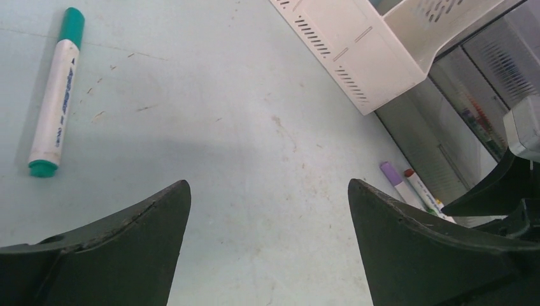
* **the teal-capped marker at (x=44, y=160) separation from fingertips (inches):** 5
